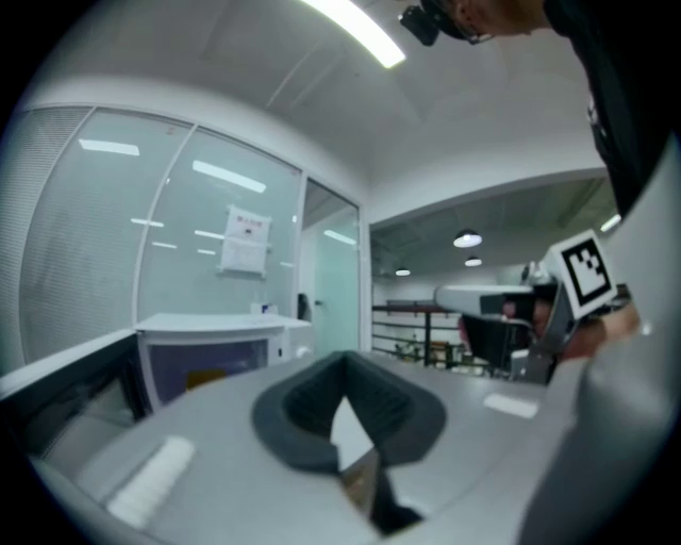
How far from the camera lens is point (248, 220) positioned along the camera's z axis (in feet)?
3.538

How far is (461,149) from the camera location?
4.489 feet

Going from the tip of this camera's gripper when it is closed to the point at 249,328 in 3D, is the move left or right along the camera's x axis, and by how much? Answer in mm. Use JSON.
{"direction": "left", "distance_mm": 226}

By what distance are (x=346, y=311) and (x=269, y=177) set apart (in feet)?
5.686

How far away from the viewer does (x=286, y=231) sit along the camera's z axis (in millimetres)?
1313

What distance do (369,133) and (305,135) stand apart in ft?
3.806

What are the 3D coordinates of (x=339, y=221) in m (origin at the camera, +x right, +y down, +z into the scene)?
(-0.035, -0.732, 2.221)

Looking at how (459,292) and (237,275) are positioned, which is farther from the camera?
(237,275)

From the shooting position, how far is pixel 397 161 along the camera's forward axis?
2.010 meters

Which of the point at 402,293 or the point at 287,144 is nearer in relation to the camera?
the point at 287,144

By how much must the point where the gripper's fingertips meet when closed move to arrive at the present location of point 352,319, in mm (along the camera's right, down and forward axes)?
(122, 538, 1864)

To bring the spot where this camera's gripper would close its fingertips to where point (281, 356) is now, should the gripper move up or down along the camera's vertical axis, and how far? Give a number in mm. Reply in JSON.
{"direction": "down", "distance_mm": 167}

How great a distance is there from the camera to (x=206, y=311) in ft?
2.757

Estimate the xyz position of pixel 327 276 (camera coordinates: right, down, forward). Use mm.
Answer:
(-227, 46, 2370)

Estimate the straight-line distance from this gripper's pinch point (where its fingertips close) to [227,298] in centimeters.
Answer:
115.1

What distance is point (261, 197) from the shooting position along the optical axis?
3.812 ft

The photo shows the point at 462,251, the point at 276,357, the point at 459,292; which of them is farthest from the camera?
the point at 462,251

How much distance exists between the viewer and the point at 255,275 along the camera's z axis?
43.26 inches

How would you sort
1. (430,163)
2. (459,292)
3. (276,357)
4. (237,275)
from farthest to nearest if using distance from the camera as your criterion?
(430,163), (237,275), (276,357), (459,292)

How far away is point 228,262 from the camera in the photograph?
964mm

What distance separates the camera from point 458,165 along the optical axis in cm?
140.7

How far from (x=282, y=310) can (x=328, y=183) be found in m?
1.461

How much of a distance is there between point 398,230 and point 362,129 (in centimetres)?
366.9

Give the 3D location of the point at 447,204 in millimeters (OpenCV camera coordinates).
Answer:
(1234, -804, 1606)

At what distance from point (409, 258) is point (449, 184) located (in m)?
5.240

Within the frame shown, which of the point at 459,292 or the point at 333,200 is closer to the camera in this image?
the point at 459,292

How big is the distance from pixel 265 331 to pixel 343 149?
2.553 meters
